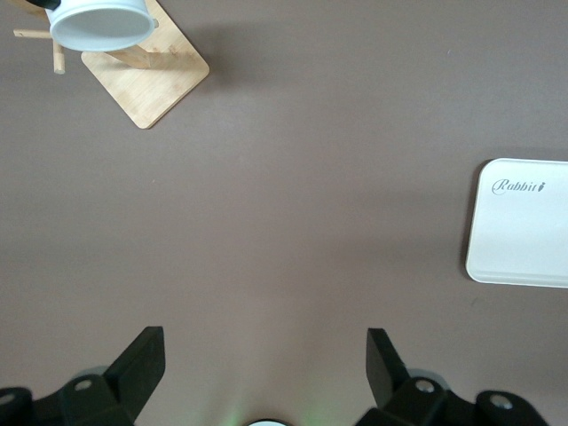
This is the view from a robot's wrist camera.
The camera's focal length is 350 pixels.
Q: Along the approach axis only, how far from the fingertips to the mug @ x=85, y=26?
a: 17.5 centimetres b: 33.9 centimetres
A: a
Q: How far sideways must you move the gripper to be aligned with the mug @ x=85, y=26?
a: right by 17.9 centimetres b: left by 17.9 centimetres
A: b
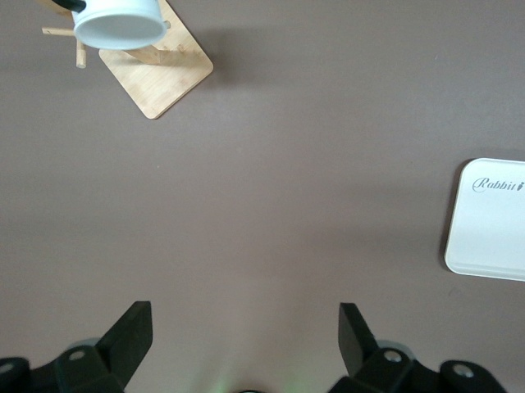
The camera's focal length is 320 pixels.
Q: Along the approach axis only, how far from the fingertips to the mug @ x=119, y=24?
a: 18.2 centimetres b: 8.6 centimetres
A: a
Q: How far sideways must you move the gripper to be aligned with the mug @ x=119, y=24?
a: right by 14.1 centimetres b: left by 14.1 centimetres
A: b
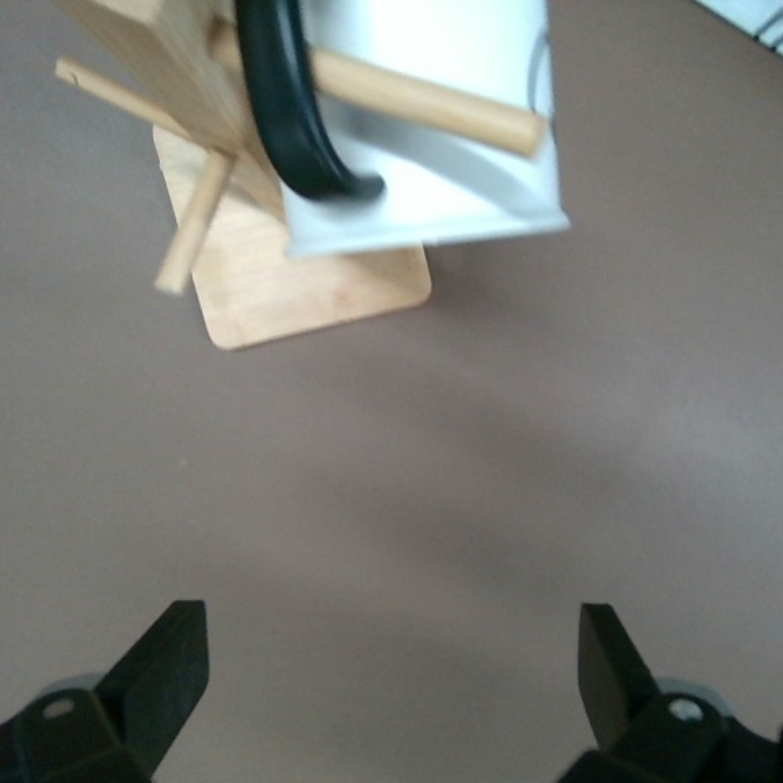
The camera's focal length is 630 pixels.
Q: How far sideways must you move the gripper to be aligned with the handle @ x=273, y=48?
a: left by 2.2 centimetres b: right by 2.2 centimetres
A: a
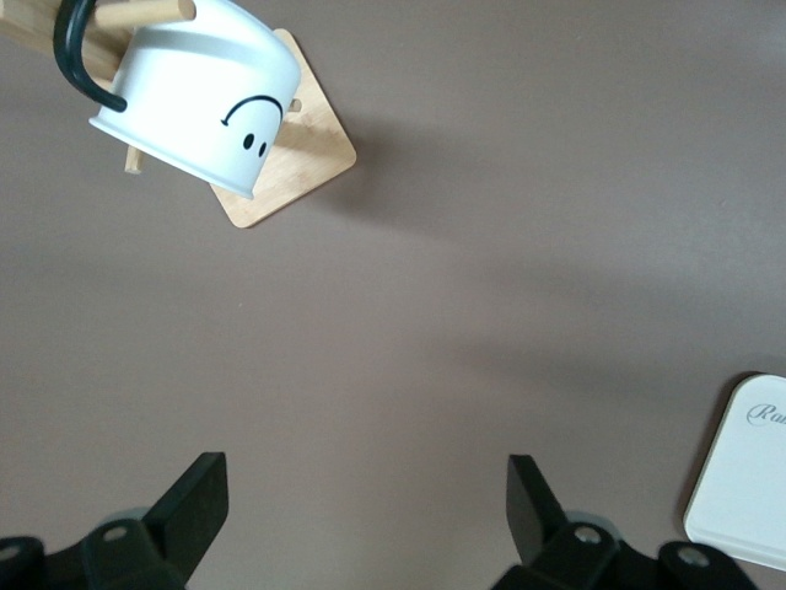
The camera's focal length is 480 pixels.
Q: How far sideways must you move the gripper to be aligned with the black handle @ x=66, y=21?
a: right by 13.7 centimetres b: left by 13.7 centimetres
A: b
